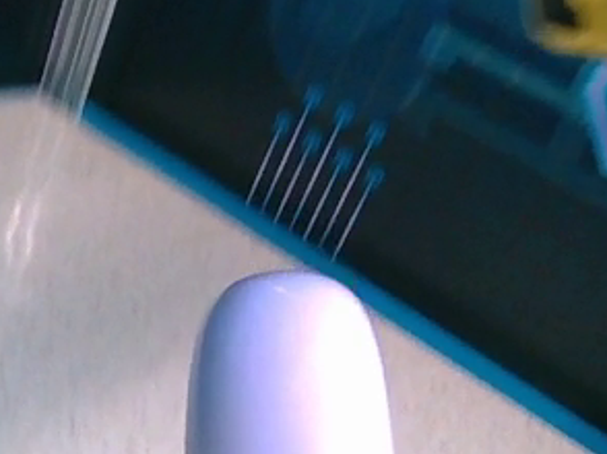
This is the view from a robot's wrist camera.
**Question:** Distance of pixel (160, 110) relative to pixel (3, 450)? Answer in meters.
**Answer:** approx. 0.524 metres

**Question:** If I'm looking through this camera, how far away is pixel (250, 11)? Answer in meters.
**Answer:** approx. 0.807 metres

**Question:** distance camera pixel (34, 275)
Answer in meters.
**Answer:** approx. 0.565 metres

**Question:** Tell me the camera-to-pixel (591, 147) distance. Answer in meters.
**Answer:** approx. 0.690 metres

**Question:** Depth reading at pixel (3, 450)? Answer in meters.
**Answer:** approx. 0.412 metres

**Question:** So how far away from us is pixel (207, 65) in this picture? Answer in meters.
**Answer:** approx. 0.840 metres

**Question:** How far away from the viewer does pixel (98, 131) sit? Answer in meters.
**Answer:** approx. 0.846 metres

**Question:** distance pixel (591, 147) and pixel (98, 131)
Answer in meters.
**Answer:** approx. 0.486 metres

